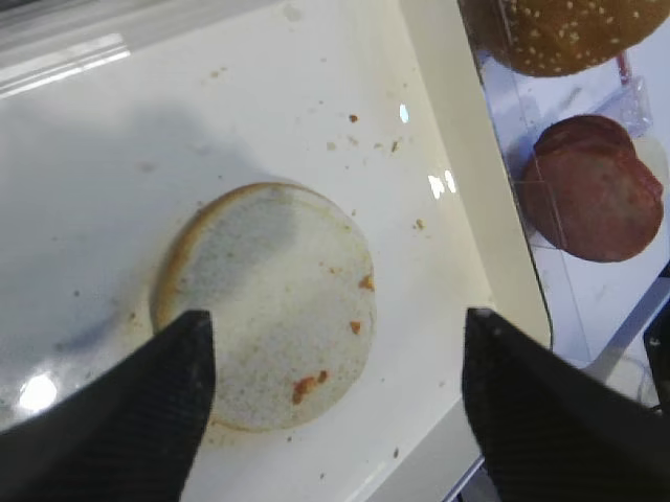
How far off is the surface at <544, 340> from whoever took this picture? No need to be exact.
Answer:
Somewhere near 27 centimeters.
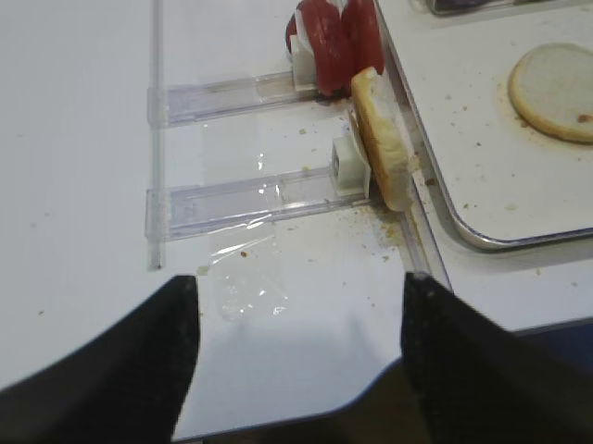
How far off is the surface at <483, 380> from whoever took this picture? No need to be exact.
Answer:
Somewhere near 7 centimeters.
